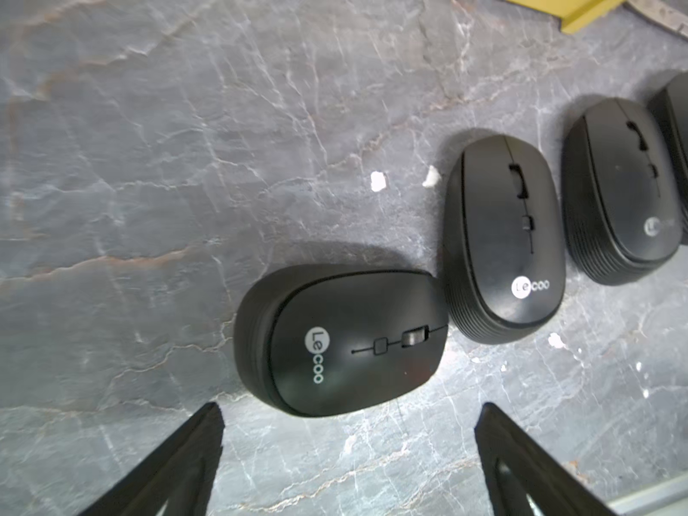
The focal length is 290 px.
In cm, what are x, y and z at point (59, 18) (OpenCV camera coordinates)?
(-10.5, -8.3, 10.7)

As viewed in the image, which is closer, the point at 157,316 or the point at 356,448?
the point at 157,316

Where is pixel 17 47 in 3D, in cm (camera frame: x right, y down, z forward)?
(-11.8, -7.1, 10.5)

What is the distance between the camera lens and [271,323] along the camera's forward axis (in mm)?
107

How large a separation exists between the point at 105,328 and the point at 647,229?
262mm

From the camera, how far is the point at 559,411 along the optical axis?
0.179 metres

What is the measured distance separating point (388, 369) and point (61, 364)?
5.17 inches

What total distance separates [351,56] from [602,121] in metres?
0.139

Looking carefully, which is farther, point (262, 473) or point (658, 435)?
point (658, 435)

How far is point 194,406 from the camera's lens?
0.128 metres

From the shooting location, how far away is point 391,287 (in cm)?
12.3

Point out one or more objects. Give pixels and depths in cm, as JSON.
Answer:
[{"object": "mice", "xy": [503, 241], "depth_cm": 12.8}]

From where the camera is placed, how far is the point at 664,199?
15.1cm

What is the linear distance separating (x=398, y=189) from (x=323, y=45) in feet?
0.230

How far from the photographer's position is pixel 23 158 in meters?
0.108

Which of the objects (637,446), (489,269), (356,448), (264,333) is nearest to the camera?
(264,333)

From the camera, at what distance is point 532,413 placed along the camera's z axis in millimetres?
174

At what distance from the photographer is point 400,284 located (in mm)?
125
